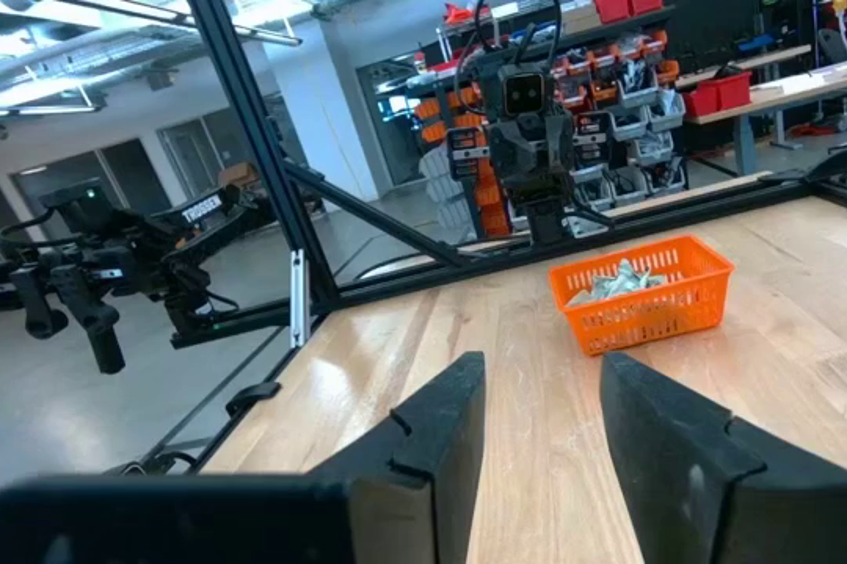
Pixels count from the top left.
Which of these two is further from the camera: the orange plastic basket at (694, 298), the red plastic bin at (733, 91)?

red plastic bin

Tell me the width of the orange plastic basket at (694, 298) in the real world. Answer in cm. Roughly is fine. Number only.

14

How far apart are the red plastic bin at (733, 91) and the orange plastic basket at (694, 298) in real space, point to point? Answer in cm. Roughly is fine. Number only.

197

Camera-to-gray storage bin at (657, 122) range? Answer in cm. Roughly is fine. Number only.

207

